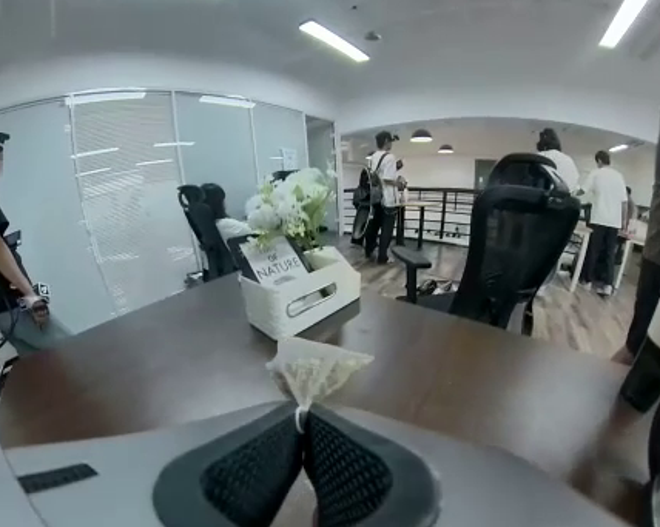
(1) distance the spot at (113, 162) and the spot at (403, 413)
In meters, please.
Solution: about 3.05 metres
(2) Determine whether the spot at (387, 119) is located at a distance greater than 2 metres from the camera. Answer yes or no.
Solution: yes
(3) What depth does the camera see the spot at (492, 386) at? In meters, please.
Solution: about 0.26 metres
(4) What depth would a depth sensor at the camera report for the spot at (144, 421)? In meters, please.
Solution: about 0.21 metres
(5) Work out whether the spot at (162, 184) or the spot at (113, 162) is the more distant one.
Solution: the spot at (162, 184)
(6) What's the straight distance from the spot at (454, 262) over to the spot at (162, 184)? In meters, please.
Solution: about 3.84 metres
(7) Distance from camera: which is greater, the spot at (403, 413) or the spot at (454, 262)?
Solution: the spot at (454, 262)
